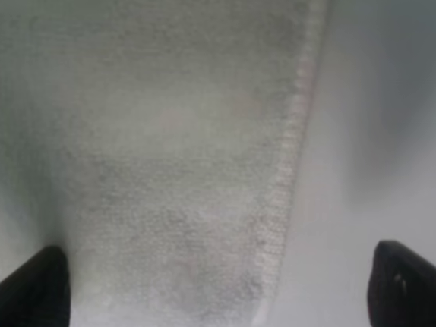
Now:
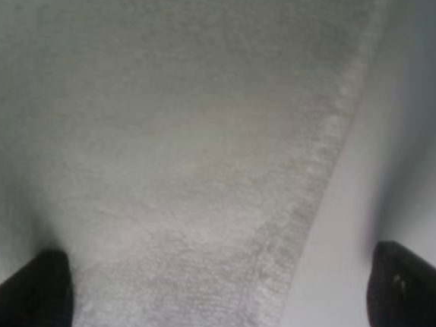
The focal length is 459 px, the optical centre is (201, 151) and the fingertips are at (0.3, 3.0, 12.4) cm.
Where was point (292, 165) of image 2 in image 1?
[267, 142]
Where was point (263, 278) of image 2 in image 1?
[261, 245]
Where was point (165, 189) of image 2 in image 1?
[160, 169]
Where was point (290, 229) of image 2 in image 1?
[277, 199]
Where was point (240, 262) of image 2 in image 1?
[238, 235]
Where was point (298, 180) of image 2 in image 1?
[275, 156]
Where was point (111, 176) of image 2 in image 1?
[111, 160]
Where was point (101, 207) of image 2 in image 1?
[105, 190]
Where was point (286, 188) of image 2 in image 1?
[266, 163]
